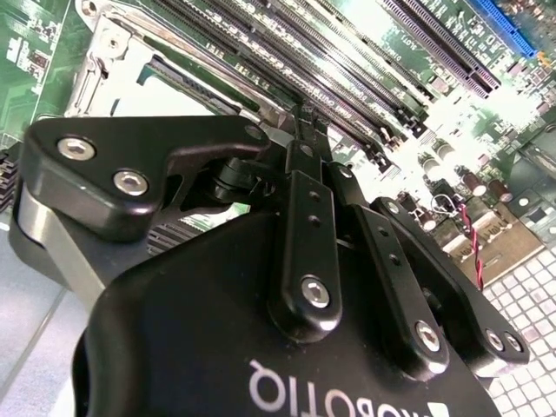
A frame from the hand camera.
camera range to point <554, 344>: 5 in
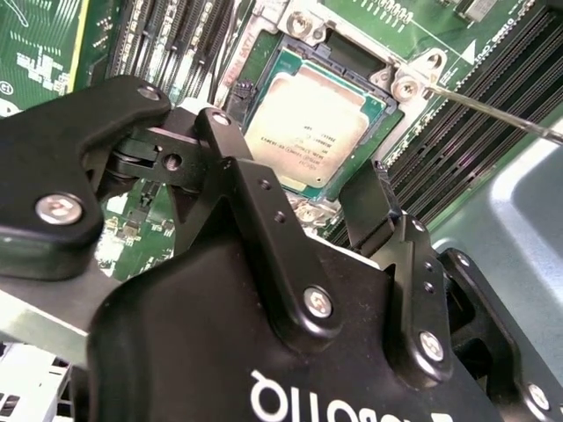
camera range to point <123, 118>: 3 in
